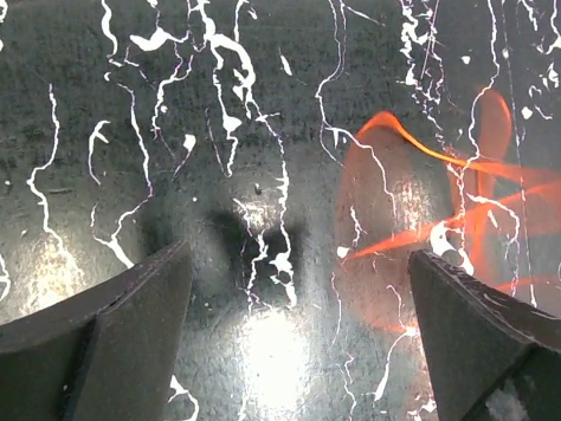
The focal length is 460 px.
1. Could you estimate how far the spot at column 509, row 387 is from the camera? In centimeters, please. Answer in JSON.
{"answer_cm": 7.4}
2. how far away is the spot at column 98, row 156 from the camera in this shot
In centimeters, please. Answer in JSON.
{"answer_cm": 20.3}
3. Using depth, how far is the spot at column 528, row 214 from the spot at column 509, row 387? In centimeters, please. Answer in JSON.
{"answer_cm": 21.1}
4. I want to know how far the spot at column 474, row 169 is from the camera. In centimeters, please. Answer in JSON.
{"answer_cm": 24.6}
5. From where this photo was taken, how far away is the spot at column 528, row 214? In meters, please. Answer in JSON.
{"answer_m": 0.255}
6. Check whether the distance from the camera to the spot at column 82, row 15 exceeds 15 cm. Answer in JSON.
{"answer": true}
